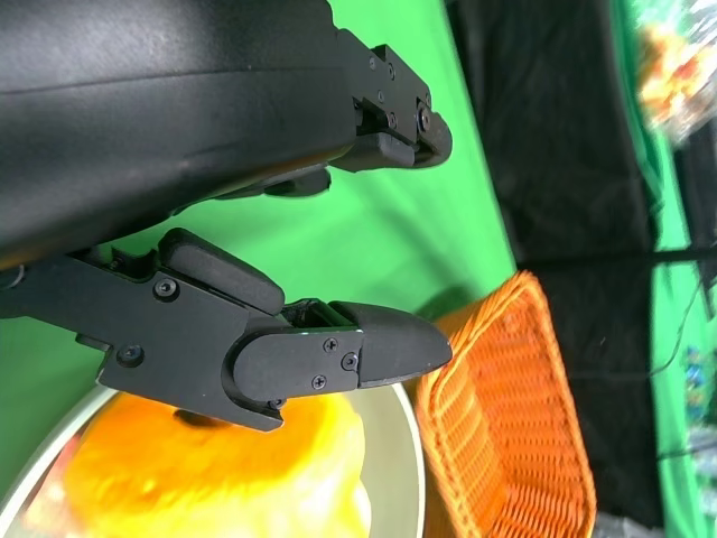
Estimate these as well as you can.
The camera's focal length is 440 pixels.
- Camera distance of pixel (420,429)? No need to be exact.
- 0.28 meters
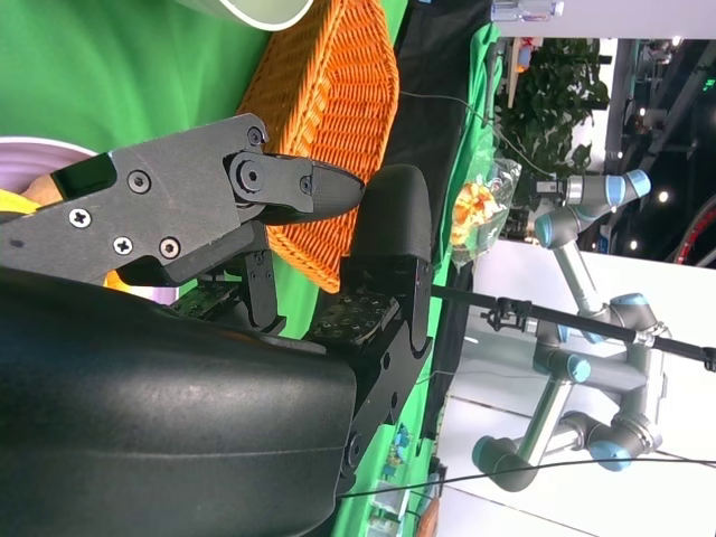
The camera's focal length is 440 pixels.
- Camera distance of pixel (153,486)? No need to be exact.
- 0.06 meters
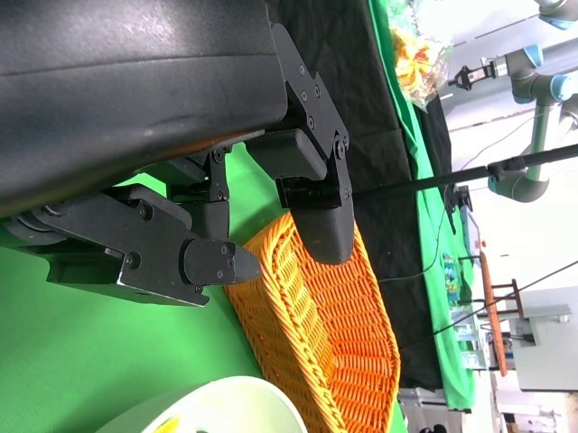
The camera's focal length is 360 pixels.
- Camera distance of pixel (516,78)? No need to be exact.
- 1.11 meters
